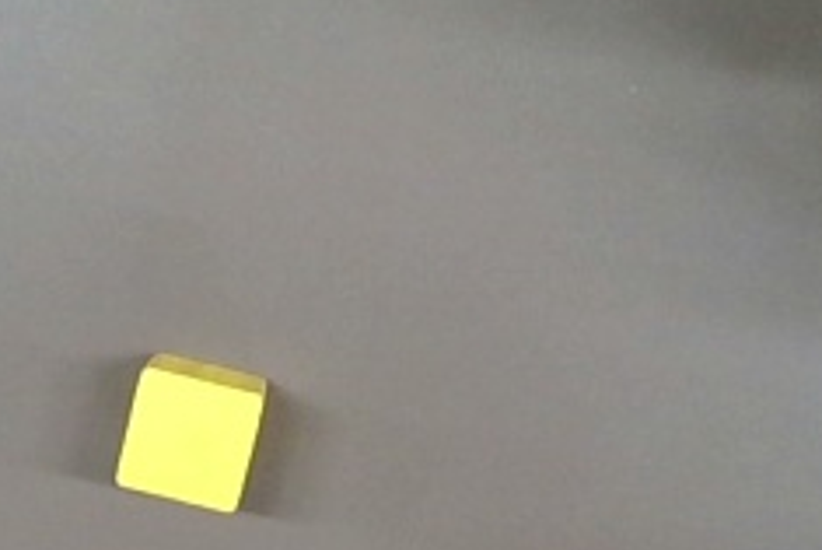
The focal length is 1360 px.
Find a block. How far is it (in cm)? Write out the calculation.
Location: (187, 432)
Edge pixels: (175, 499), (208, 367)
Span in the image = sqrt((208 - 175)^2 + (499 - 367)^2) = 136 px
Actual span ≈ 5.4 cm
Depth = focal length * actual span / span in the image = 1360 * 5.4 / 136 = 54.0 cm
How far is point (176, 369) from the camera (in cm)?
54.3
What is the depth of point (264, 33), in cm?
55.6
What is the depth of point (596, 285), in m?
0.569
